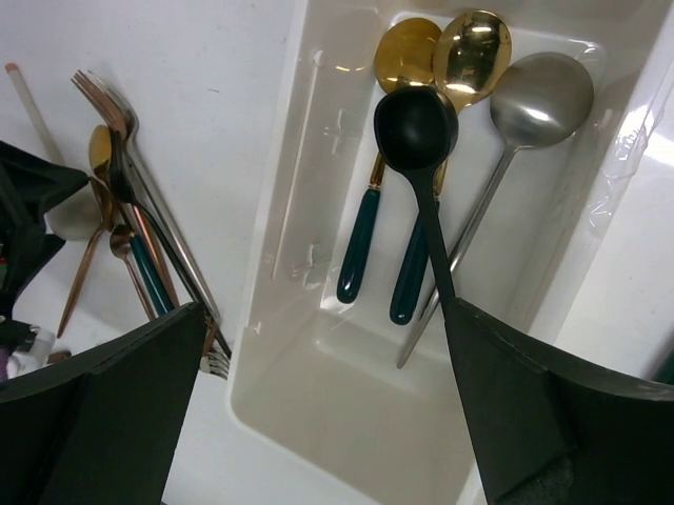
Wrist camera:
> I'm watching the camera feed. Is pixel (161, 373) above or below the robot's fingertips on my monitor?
below
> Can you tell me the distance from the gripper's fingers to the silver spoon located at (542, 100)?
approx. 0.163 metres
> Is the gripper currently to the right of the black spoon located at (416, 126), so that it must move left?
no
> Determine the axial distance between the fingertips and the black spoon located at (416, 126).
approx. 0.115 metres
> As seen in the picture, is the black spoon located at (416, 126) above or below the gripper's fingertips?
above
